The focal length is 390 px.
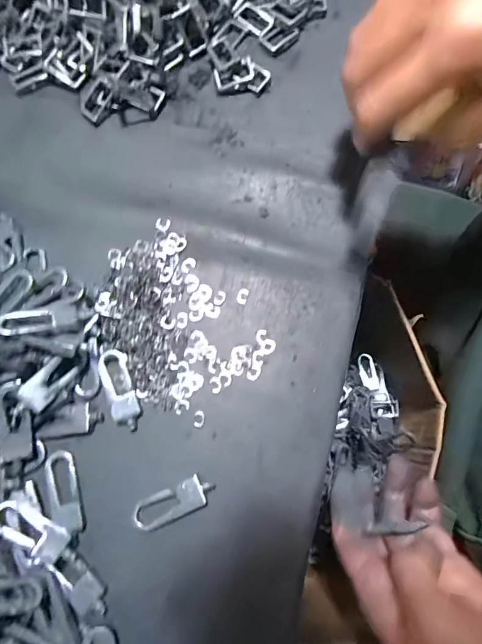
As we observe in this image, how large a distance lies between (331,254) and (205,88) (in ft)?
0.470

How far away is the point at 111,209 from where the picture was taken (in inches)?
9.50

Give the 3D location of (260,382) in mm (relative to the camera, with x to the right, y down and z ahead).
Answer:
(11, 33, 214)

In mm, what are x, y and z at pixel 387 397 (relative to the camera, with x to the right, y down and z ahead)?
(143, 73, 376)

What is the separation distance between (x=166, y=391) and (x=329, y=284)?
0.371 feet

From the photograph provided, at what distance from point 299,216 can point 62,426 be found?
182 millimetres

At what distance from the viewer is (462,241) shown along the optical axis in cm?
32.6

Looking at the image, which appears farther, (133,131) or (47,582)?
(133,131)

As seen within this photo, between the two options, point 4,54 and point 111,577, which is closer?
point 111,577

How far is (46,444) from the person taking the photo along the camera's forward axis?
20.5cm

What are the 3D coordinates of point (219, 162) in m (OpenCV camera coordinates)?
(-0.014, -0.103, 0.250)

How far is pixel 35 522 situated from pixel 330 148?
27.0 centimetres

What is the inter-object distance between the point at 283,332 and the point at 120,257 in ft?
0.349

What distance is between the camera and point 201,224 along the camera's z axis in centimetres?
23.6

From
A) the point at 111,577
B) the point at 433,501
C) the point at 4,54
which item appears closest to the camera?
the point at 111,577

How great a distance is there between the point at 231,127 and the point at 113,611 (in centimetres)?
28.3

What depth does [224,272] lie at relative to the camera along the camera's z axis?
0.755 ft

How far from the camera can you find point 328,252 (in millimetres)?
235

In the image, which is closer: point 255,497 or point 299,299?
point 255,497

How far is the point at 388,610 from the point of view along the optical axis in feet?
0.661

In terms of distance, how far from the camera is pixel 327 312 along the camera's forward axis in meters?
0.226

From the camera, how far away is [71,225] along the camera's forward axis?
24.0 cm

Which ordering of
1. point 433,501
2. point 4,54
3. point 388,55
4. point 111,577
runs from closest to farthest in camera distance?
point 388,55 → point 111,577 → point 433,501 → point 4,54
